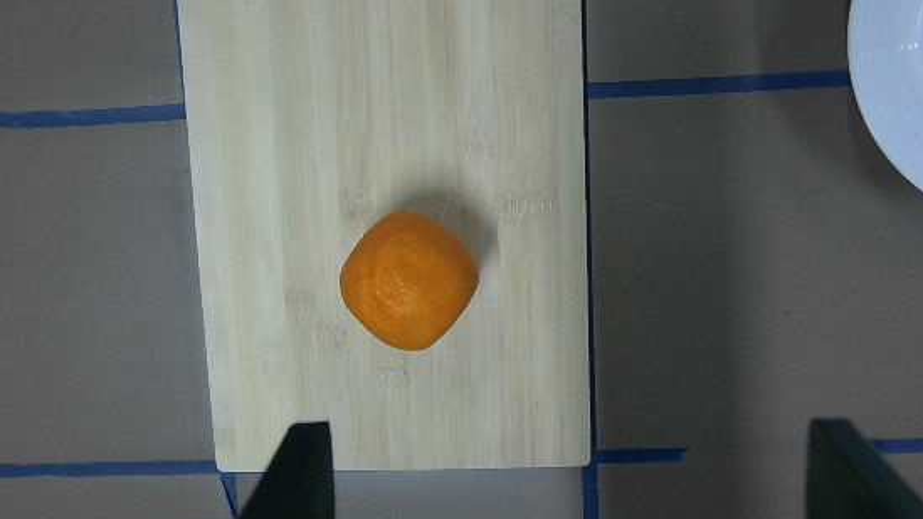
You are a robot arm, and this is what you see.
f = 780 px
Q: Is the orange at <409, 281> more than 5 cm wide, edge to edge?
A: Yes
